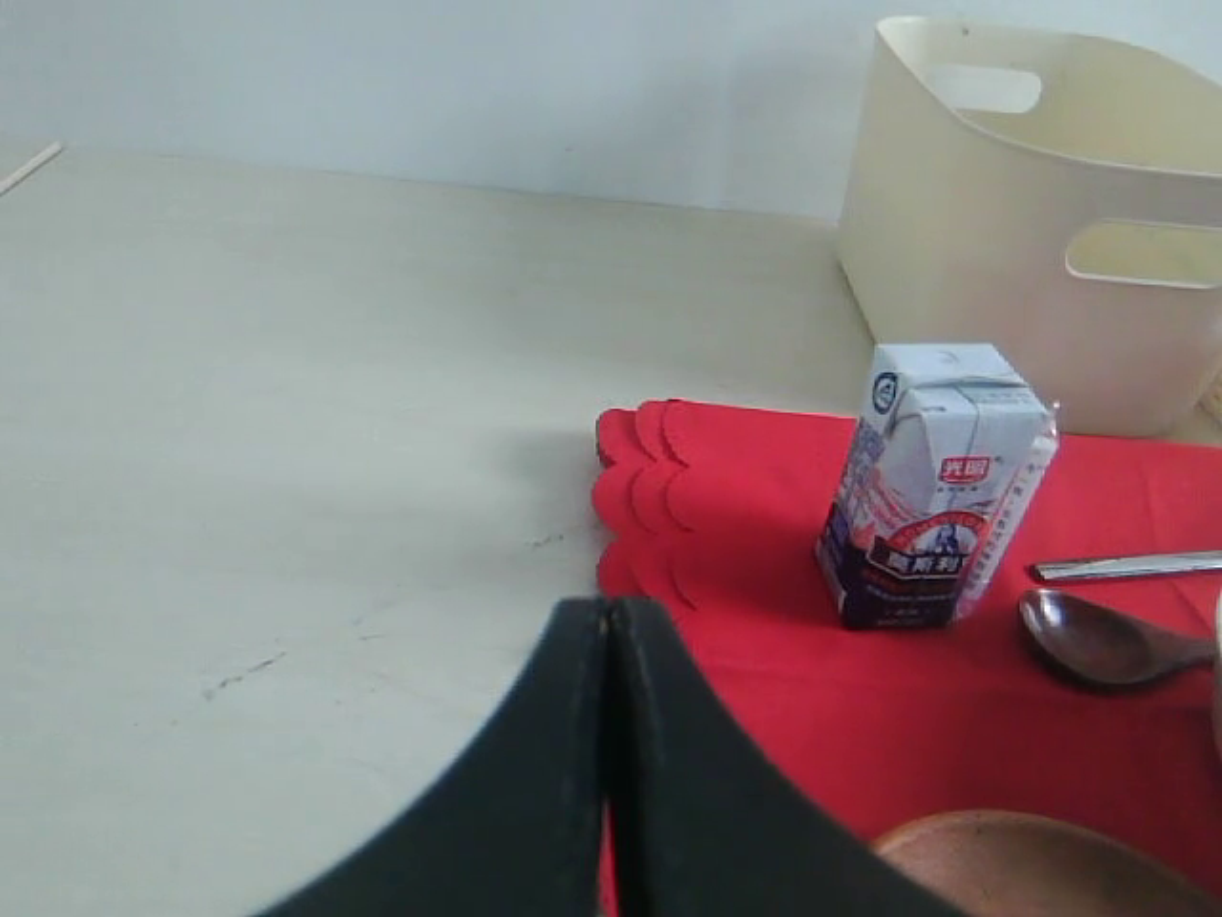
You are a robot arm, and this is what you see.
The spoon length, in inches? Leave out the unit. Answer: 2.4
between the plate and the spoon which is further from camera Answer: spoon
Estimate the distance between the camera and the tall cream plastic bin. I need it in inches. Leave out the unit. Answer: 15.8
